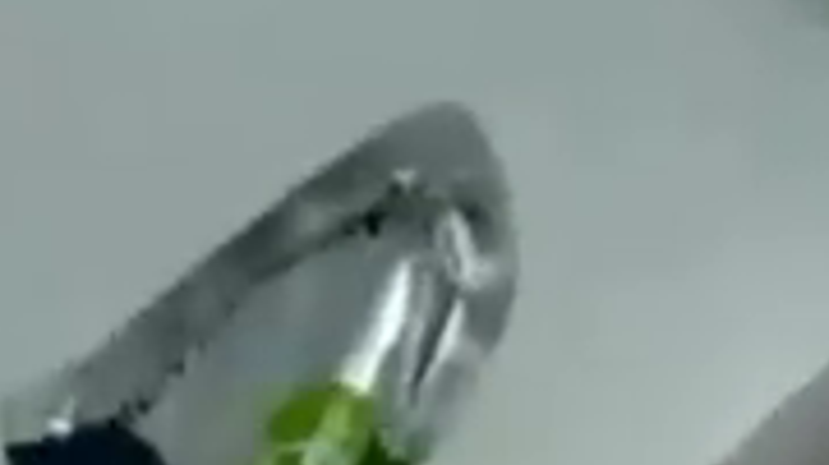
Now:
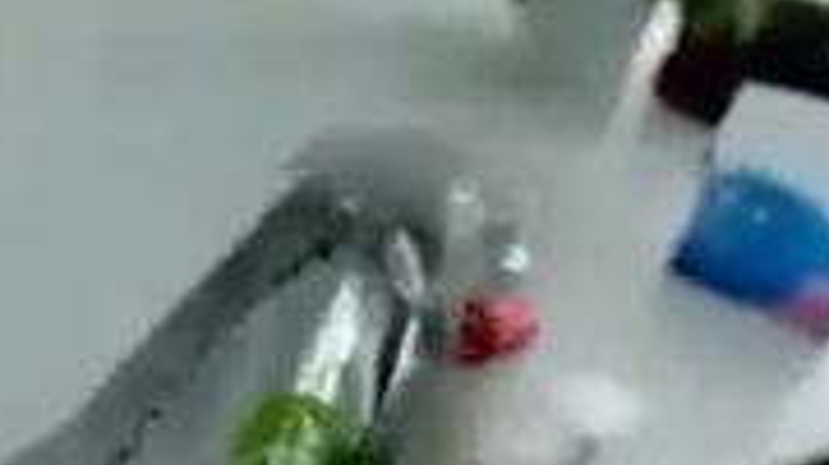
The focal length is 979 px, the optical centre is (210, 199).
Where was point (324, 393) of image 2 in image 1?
moved
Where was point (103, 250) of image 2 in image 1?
[491, 47]
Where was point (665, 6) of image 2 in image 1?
out of view
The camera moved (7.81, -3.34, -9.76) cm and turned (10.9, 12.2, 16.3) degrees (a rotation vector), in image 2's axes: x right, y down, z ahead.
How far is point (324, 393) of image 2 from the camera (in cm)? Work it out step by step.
Match in image 1: it moved, so can't triangulate
Estimated depth ≈ 13.7 cm
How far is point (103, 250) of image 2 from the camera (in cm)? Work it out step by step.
Match in image 1: (491, 47)
Lens distortion: too large to triangulate
Estimated depth ≈ 52.4 cm
